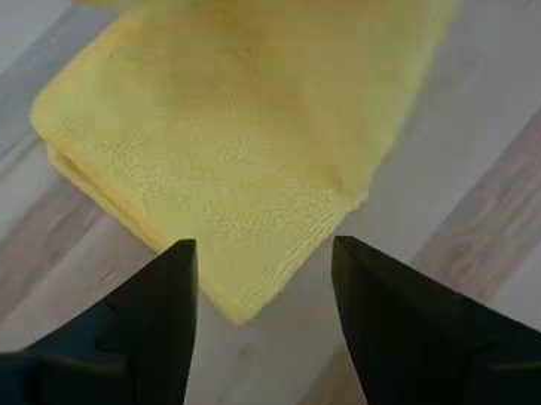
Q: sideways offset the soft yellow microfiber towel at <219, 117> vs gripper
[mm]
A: Left: 10 mm.
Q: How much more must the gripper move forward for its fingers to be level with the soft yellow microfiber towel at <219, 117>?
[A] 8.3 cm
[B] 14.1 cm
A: B
